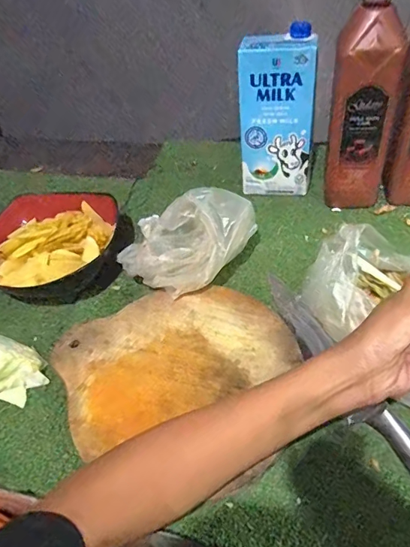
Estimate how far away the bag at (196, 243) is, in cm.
51.1
